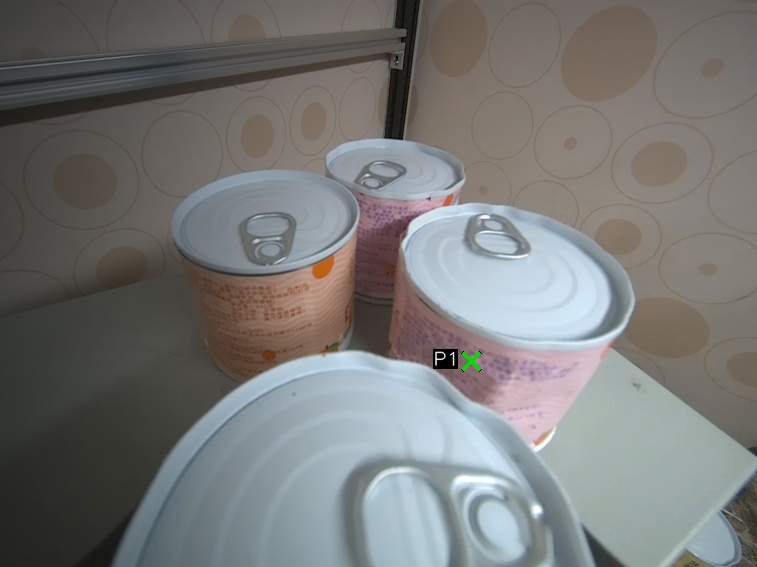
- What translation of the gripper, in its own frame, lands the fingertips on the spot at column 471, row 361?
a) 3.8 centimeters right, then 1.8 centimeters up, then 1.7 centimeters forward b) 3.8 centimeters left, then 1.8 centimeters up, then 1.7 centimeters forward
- a) 3.8 centimeters right, then 1.8 centimeters up, then 1.7 centimeters forward
